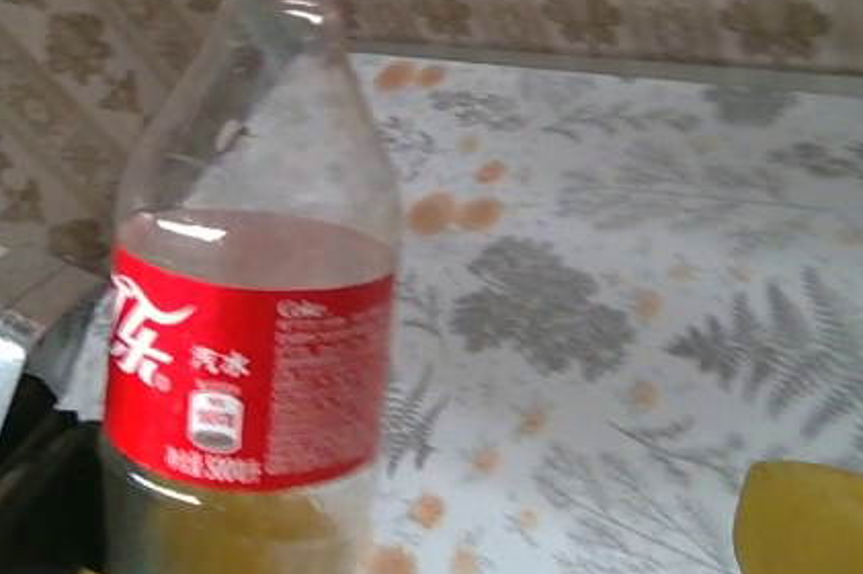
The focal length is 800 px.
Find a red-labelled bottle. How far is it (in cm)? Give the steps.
Pixel: (257, 240)
Edge pixels: (118, 247), (396, 269)
Apparent size = √((396 - 118)² + (269 - 247)²) = 279 px
Actual size ≈ 5.8 cm
Depth = focal length · actual size / apparent size = 800 · 5.8 / 279 = 16.6 cm
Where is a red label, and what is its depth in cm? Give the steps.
Pixel: (249, 390)
Edge pixels: (110, 363), (384, 390)
Apparent size = √((384 - 110)² + (390 - 363)²) = 275 px
Actual size ≈ 5.9 cm
Depth = focal length · actual size / apparent size = 800 · 5.9 / 275 = 17.2 cm
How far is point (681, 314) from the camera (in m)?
0.455
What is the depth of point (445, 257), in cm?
56.8
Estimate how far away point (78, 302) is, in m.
0.188
